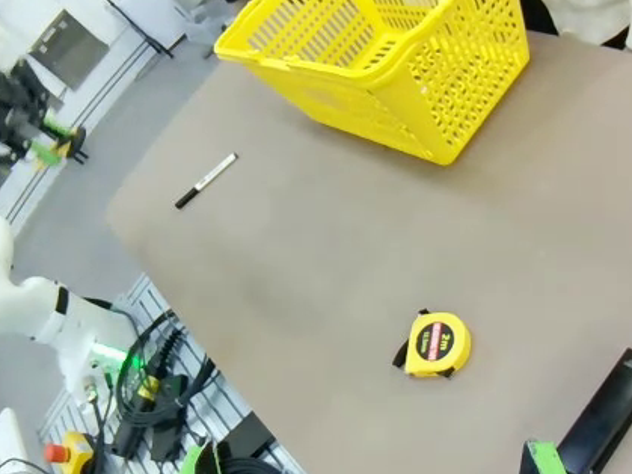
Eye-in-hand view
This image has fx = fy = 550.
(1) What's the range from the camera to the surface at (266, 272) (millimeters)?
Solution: 708
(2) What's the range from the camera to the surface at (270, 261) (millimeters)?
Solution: 714
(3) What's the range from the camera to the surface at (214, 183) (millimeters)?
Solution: 893
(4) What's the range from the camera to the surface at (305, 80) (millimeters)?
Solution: 609
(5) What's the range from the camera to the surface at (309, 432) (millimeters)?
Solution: 542
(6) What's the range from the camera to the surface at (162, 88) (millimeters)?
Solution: 3866
